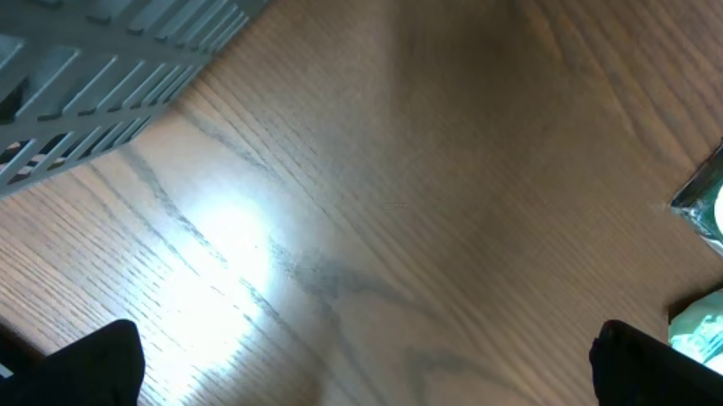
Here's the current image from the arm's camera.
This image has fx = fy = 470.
Estimate the distance from the camera to the spot at (403,367). Reply in plain English.
0.33 metres, roughly.
Say whether the spot at (223,49) sits closer to the lens than the spot at (6,169) does.
no
Is the spot at (681,317) farther from the camera than the spot at (114,373), or is it the other way around? Reply in plain English.
That's the spot at (681,317).
Determine the distance from the spot at (403,367) to the spot at (98,287). Reply in plain English.
Roughly 0.21 metres in a straight line.
What is the distance between the spot at (223,49) and the spot at (6,169), measured point to point? Reply in plain English.
Straight line: 0.16 metres.
Along the viewing direction, how far away is the spot at (98,287)? Reply in plain English.
0.31 metres.
What's the distance from my viewpoint to the spot at (621,92)? Reply in plain English.
It's 0.30 metres away.
Can you measure the spot at (114,373) to the spot at (621,92)? Reply in plain English.
Straight line: 0.32 metres.
